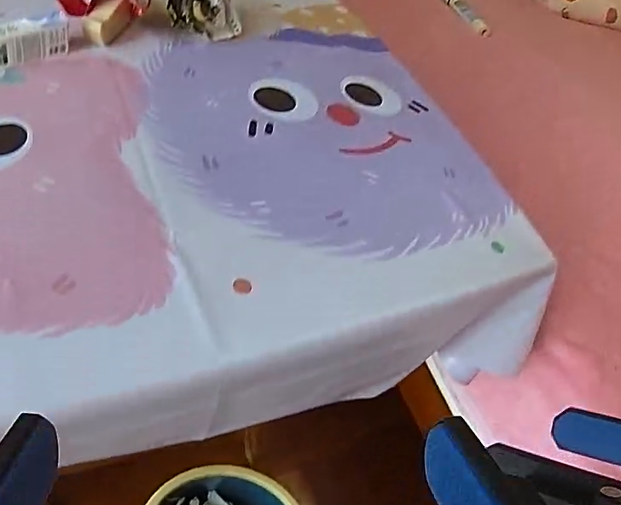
[request] Which is farther away in this picture, the point at [249, 316] or the white carton located at [14, 46]? Answer in JSON.
[reply] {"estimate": "white carton located at [14, 46]"}
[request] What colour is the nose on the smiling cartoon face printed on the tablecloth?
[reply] The nose is red.
[request] Let me know whether the point at [194, 430] is farther from the camera than 23cm. Answer in JSON.
[reply] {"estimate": true}
[request] Tell me the distance from the viewpoint to the crumpled dark-and-white wrapper located at [202, 3]. I need it in cm. Answer in JSON.
[reply] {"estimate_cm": 47.6}
[request] I'd like to know the distance between the crumpled dark-and-white wrapper located at [202, 3] and the white carton located at [14, 46]. I need it in cm. Answer in JSON.
[reply] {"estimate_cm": 18.8}
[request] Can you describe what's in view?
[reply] A table is covered with a white cloth printed with fuzzy cartoon characters, and a few small items and wrappers sit at its far edge. A pink-covered surface lies to the right, and a round bin stands on the floor below. Dark blue and black gripper parts show along the bottom of the view.
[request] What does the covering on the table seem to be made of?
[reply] It seems to be made of thin fabric.
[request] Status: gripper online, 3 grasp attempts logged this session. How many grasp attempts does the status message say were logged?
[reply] 3 grasp attempts
